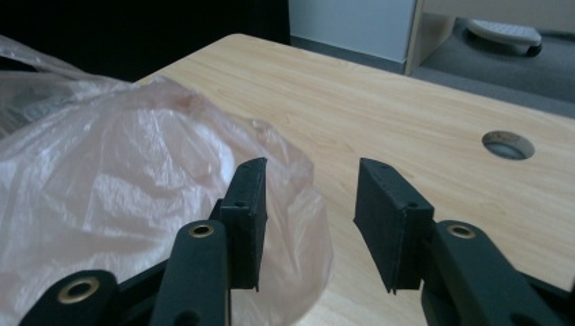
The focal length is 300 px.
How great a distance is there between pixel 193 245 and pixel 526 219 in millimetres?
309

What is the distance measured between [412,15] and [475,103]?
1.16 m

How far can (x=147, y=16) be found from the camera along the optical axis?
1.08 metres

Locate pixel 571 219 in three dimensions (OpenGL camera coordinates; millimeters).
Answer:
(248, -48, -255)

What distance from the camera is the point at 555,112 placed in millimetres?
1196

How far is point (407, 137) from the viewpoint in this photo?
1.147ft

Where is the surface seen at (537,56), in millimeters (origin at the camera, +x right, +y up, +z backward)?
(1297, 553, -1506)

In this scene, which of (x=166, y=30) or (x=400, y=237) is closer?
(x=400, y=237)

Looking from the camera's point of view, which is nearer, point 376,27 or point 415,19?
point 415,19

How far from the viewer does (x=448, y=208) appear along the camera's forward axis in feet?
0.91

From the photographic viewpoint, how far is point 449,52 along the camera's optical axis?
64.52 inches

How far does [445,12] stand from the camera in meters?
1.27

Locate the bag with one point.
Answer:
(137, 190)

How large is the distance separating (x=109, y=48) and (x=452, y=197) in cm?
115.5

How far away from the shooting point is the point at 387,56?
1521 mm

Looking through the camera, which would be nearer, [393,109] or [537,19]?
[393,109]

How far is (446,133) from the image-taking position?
34.7 cm

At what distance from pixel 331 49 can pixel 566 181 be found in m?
1.56
